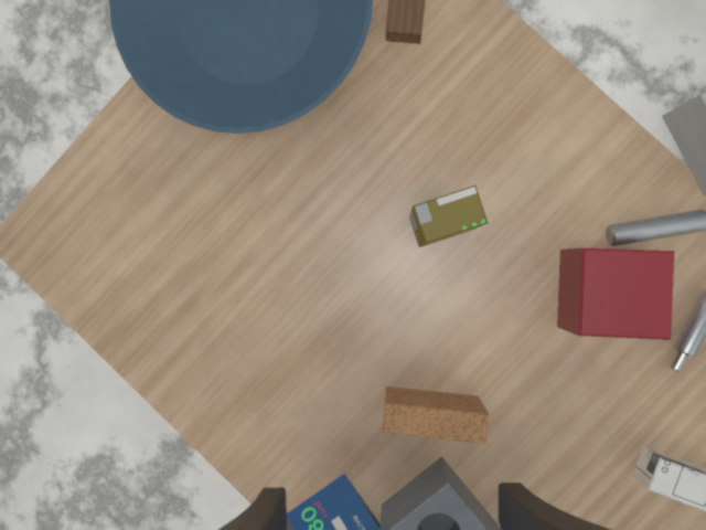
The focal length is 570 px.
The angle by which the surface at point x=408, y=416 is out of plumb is 90°.
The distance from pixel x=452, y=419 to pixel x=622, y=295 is 10.2 centimeters.
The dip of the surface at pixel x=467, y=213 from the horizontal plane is 0°.
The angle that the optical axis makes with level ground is 86°.
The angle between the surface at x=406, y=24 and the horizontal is 0°.
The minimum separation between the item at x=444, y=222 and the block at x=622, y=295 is 5.1 centimeters.
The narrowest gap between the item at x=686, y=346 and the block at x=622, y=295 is 1.9 centimeters.
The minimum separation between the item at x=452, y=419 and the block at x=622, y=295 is 5.8 centimeters.
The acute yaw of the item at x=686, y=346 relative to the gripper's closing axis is 62°.
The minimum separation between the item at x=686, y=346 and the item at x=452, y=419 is 10.4 centimeters.
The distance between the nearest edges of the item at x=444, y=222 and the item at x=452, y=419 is 8.0 centimeters.
